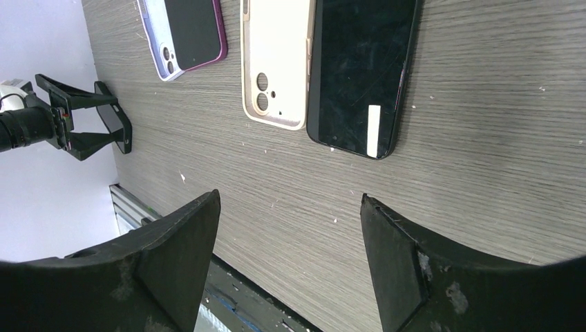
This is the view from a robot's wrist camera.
1. Figure out whether point (x=502, y=198) or point (x=320, y=85) is nearer the camera.
point (x=502, y=198)
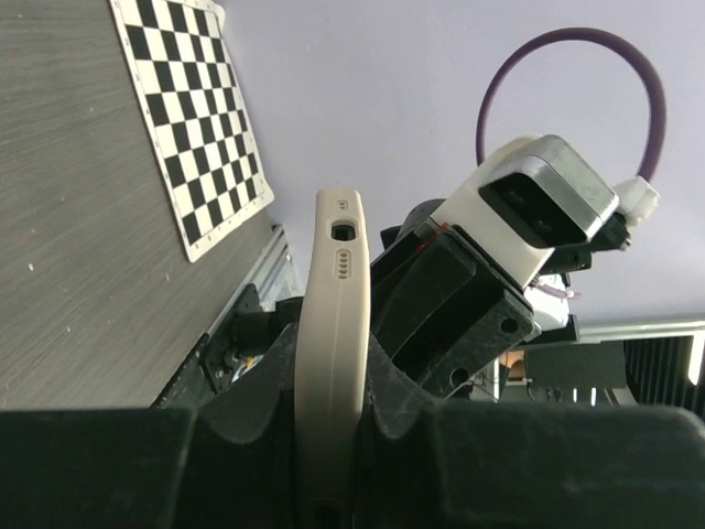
2. Figure out whether point (x=73, y=121) or point (x=369, y=197) is nearer the camera.
point (x=73, y=121)
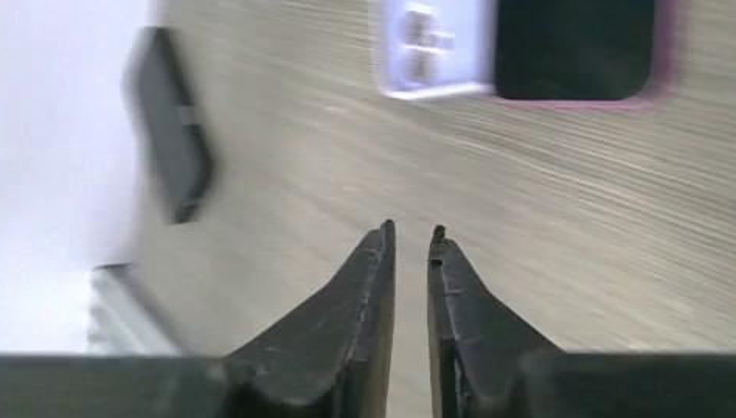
3. Figure out whether point (x=79, y=333) or point (x=421, y=387) is nearer the camera.
point (x=421, y=387)
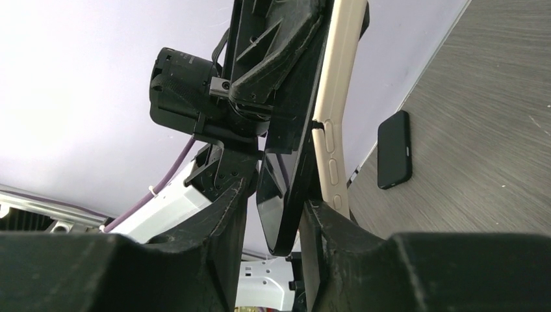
4. Figure out whether point (x=277, y=88) or point (x=525, y=185) is nearer the camera.
point (x=277, y=88)
